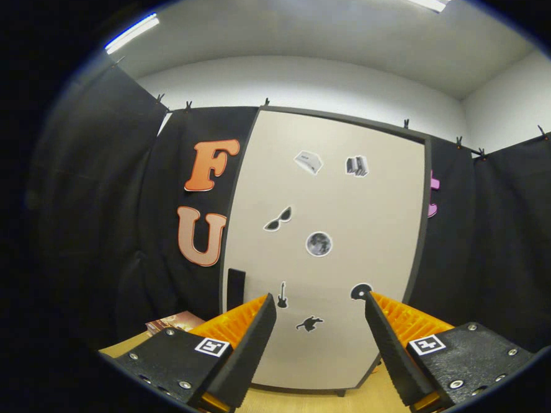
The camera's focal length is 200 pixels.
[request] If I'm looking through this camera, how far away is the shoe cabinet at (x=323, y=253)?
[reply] Estimated at 0.287 m.
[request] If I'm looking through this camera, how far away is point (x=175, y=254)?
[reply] Estimated at 0.962 m.
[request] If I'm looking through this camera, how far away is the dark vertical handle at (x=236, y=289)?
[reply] Estimated at 0.297 m.
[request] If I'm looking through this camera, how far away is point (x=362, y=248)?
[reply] Estimated at 0.277 m.
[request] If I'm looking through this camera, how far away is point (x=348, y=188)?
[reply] Estimated at 0.289 m.
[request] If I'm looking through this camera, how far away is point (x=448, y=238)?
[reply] Estimated at 0.747 m.
